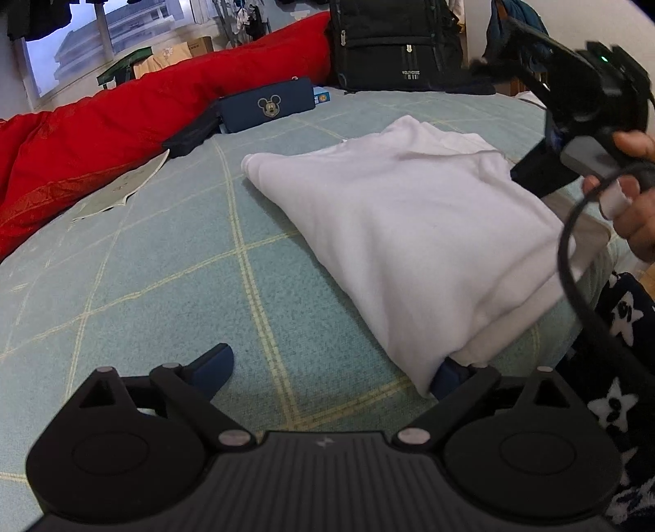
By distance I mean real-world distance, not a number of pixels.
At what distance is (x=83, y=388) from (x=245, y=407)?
0.089m

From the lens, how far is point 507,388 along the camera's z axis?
8.2cm

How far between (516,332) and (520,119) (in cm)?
49.6

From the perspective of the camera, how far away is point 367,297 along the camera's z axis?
15.3 centimetres

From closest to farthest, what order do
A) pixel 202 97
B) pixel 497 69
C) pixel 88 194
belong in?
pixel 497 69 < pixel 88 194 < pixel 202 97

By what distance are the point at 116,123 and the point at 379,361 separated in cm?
76.7

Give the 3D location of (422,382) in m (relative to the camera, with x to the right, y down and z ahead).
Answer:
(0.043, 0.047, 0.125)

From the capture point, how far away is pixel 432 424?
2.55 inches

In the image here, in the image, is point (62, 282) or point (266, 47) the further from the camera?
point (266, 47)

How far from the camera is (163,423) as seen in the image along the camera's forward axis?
0.060m

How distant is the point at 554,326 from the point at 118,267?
1.212 feet

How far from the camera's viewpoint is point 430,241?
0.445ft

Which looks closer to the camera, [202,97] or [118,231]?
[118,231]

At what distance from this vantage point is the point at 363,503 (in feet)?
0.136

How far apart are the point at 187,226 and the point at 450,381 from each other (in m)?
0.273

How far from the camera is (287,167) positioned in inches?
9.34

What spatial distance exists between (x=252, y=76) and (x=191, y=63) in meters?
0.175

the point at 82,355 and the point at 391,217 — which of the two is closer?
the point at 391,217

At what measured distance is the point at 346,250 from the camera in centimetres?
16.5

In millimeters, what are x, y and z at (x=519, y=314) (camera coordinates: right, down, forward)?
(111, 22, 148)

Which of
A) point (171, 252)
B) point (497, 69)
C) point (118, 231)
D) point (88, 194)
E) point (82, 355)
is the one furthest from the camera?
point (88, 194)

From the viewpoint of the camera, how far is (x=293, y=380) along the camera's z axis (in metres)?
0.151

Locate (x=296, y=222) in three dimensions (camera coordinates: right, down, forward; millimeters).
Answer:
(-20, -39, 217)
